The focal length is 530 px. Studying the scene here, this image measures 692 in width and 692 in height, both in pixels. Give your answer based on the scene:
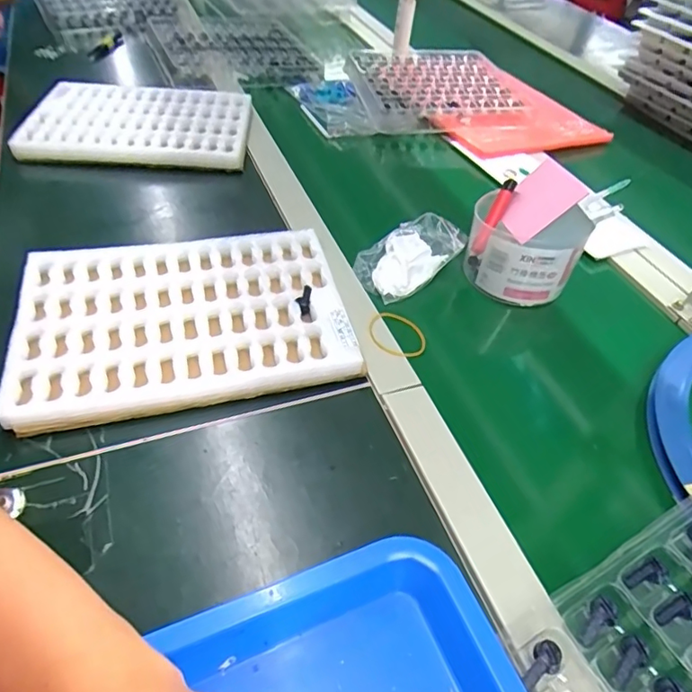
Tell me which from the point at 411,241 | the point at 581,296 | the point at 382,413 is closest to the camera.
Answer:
the point at 382,413

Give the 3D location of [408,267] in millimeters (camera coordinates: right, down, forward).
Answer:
(64, -81, 548)

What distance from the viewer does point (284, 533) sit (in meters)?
0.359

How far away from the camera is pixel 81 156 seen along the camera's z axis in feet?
2.081

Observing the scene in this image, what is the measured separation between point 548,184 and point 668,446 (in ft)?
0.857

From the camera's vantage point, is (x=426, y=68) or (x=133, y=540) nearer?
(x=133, y=540)

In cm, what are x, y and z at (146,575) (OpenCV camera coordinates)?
(-12.5, 14.4, 33.4)

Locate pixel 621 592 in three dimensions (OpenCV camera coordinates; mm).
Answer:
(168, 151, 326)

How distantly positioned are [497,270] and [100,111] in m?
0.541

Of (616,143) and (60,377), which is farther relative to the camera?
(616,143)

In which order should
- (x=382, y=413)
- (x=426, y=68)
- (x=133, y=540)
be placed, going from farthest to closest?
1. (x=426, y=68)
2. (x=382, y=413)
3. (x=133, y=540)

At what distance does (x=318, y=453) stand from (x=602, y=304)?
431 mm

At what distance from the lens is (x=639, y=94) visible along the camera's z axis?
91.7 centimetres

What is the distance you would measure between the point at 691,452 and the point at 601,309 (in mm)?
264

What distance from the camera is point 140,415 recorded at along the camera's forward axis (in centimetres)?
40.8

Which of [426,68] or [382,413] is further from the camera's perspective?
[426,68]

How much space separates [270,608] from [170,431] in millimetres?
162

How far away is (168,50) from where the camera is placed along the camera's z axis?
2.777 ft

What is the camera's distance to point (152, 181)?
26.36 inches

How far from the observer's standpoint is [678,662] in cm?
30.5

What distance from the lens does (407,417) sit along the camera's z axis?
0.435 metres

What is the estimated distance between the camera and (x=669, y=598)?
330 mm

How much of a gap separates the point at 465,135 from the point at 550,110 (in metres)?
0.143
